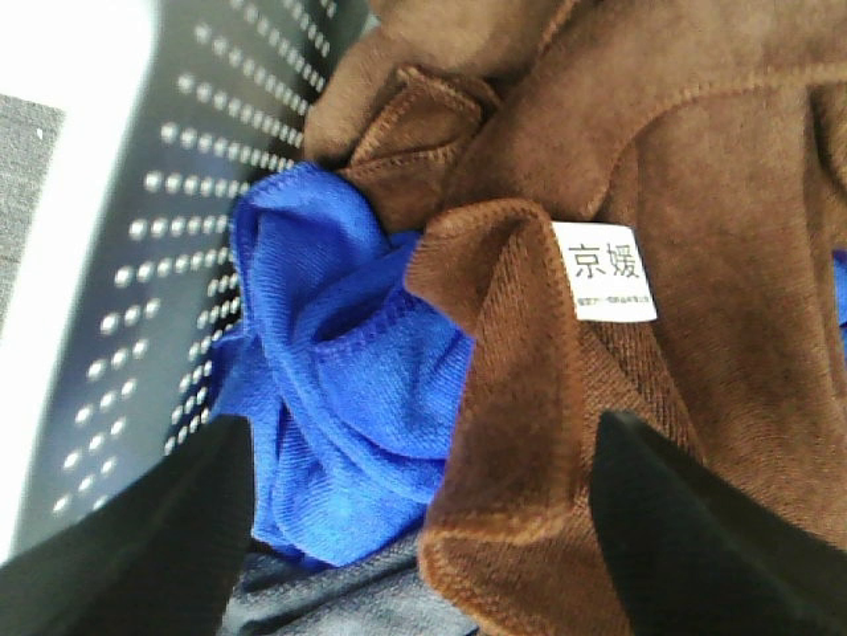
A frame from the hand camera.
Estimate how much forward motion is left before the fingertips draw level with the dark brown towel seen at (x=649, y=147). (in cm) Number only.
8.2
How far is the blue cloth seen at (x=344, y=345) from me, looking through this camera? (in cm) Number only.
17.5
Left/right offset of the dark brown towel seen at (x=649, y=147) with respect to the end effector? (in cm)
right by 6.5
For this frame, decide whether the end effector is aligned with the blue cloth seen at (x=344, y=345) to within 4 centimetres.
Yes
